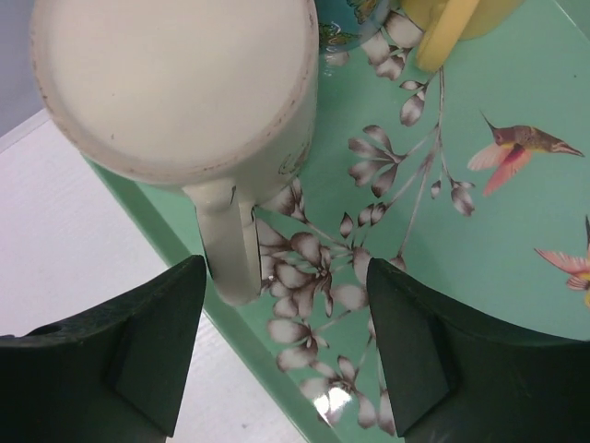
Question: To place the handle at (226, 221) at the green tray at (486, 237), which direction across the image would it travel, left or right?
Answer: right

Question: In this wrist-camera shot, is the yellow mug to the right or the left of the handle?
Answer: right

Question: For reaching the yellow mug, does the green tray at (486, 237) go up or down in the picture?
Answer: up

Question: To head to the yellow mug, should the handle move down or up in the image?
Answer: up

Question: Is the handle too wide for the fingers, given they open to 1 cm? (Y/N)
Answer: Y

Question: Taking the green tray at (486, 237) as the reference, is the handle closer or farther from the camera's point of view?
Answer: closer

